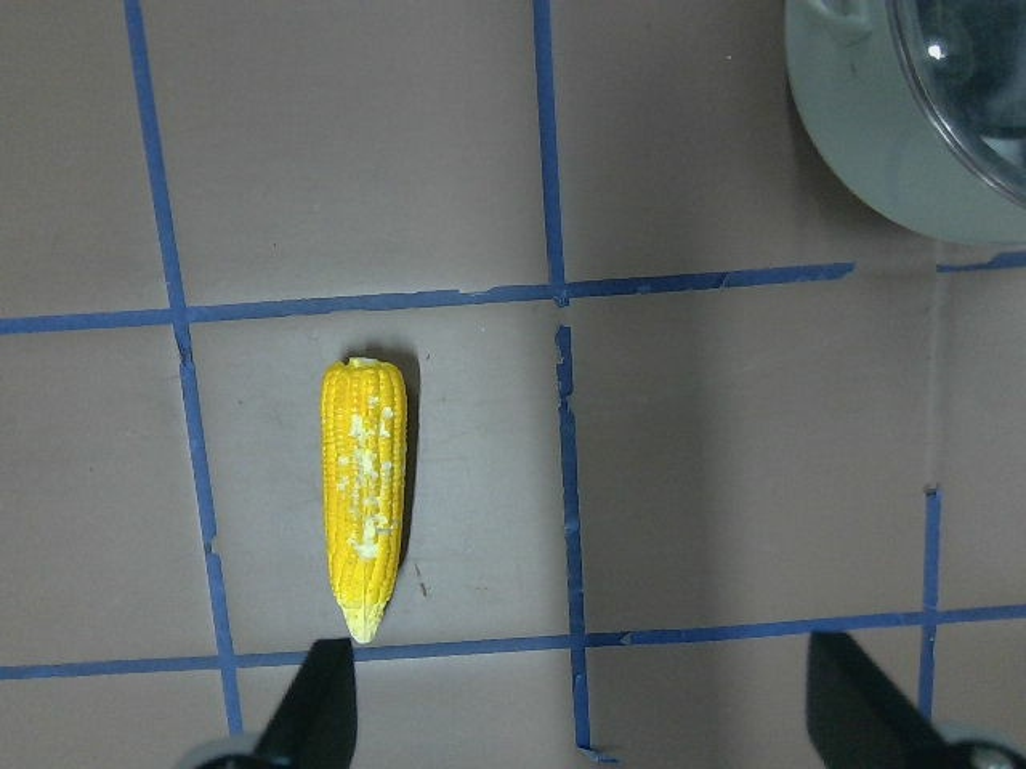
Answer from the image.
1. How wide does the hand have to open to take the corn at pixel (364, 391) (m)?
0.047
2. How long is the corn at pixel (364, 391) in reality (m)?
0.183
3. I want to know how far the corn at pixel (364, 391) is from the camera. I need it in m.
0.435
